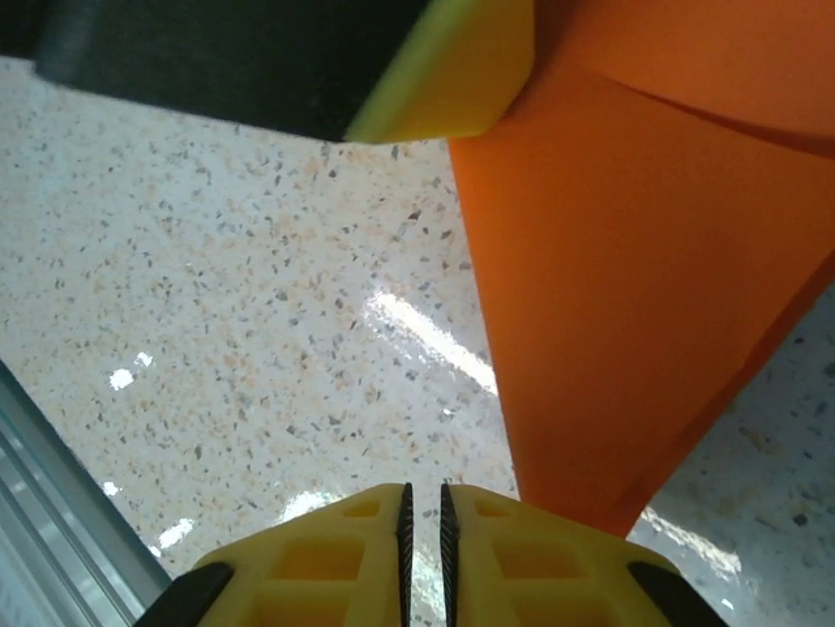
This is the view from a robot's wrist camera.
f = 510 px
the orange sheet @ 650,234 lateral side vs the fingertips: right
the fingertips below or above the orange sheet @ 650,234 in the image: below
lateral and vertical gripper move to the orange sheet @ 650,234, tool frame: right by 3.9 centimeters, then up by 4.6 centimeters
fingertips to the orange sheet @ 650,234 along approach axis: 1.9 centimeters
